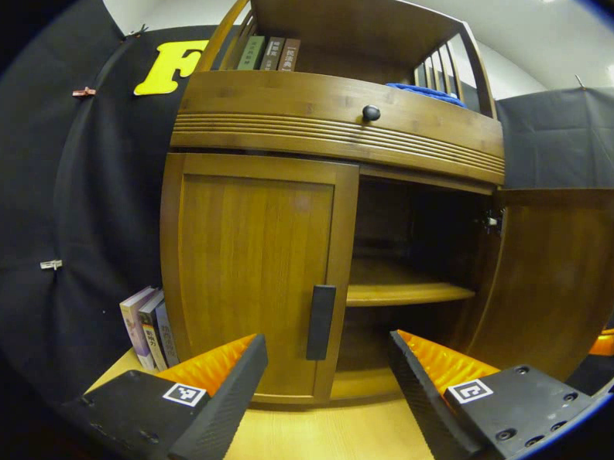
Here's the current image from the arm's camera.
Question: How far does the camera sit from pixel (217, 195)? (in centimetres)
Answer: around 32.8cm

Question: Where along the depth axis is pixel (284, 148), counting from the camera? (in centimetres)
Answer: around 32.3cm

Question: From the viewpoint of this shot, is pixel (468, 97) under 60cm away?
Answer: nope

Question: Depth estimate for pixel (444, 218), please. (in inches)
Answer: around 20.6in

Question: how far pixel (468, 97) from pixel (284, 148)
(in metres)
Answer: around 1.156m

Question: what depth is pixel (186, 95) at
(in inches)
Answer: around 11.8in

